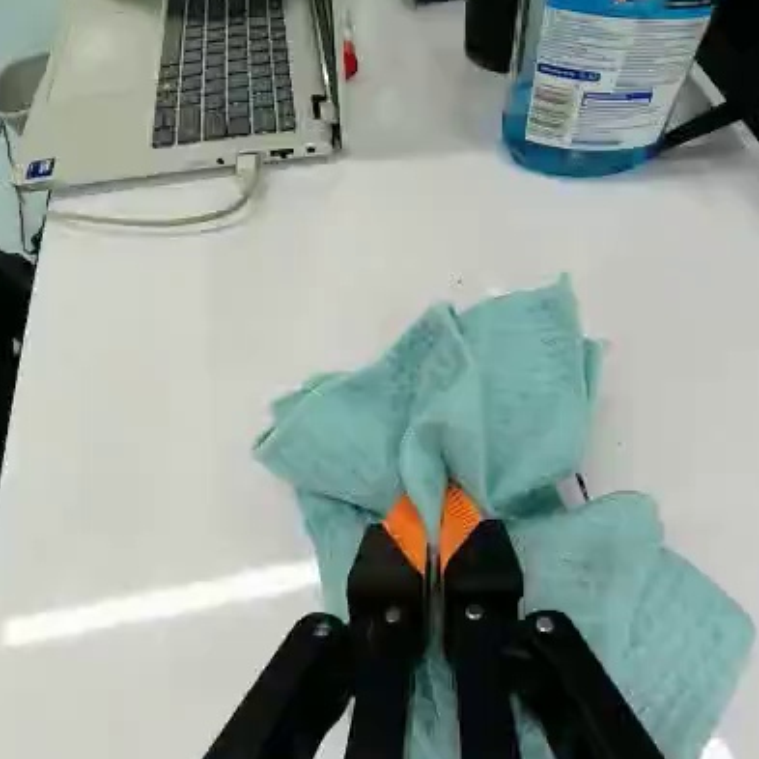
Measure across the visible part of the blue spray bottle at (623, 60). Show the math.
Physical size ≈ 10.5 cm
Endpoints: (515, 47), (689, 69)
Size in the image = √((689 − 515)² + (69 − 47)²) = 175 px
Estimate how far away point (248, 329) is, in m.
0.269
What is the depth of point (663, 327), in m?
0.275
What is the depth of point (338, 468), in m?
0.195
